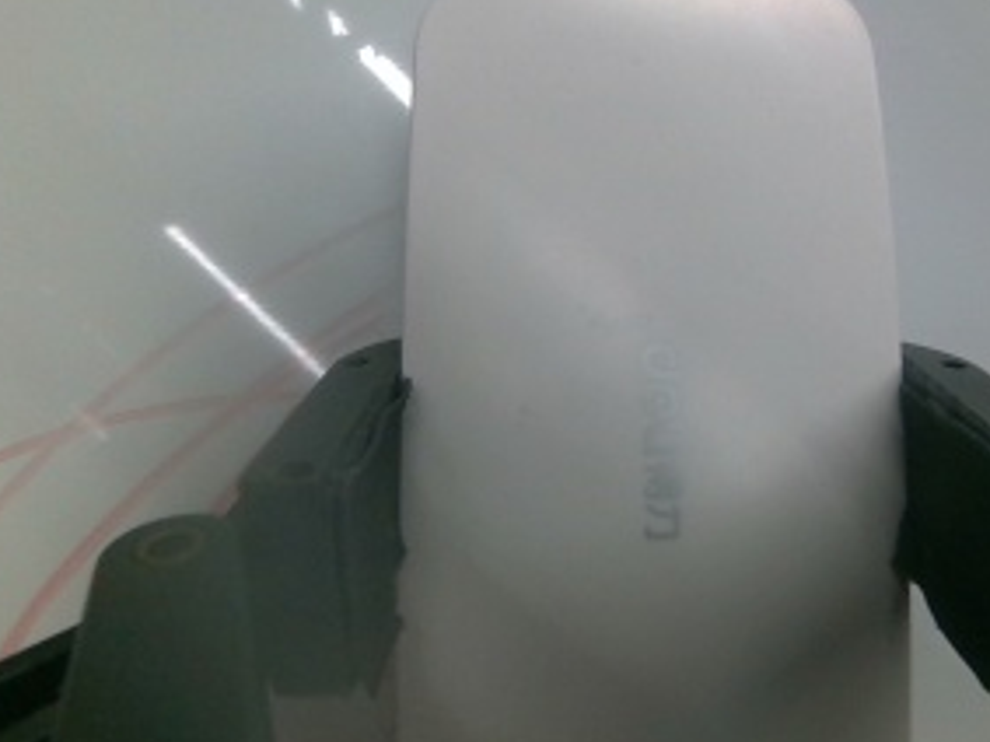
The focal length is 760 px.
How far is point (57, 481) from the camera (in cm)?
11.5
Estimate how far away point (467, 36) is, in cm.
9.5
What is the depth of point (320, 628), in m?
0.070
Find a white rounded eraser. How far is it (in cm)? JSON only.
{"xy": [655, 610], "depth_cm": 8.4}
